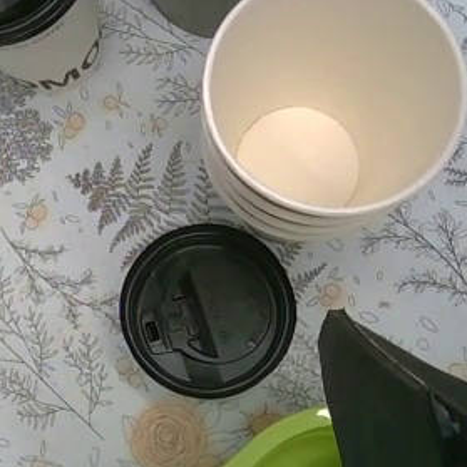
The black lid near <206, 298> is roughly 3.6 inches across.
